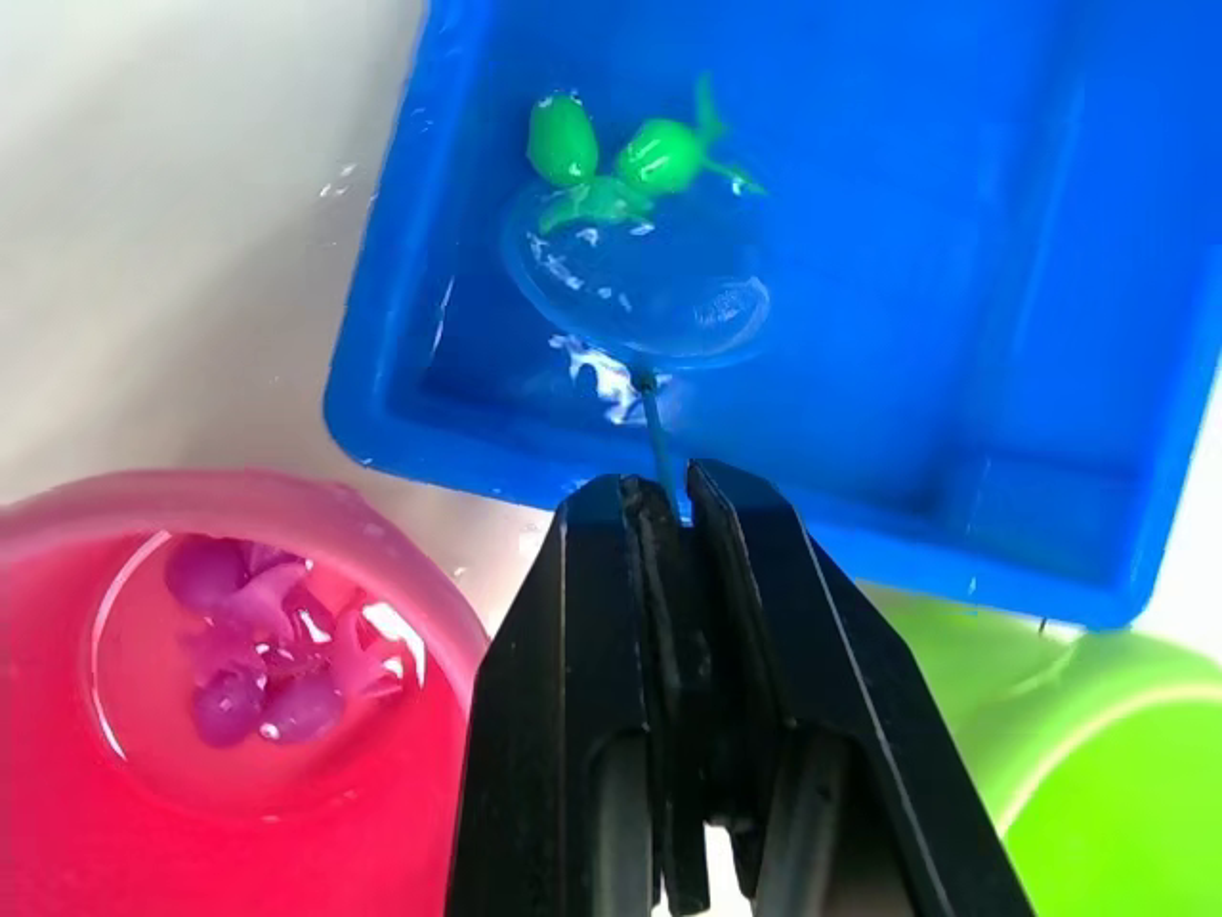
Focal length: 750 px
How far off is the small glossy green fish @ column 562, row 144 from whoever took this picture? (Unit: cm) 18 centimeters.
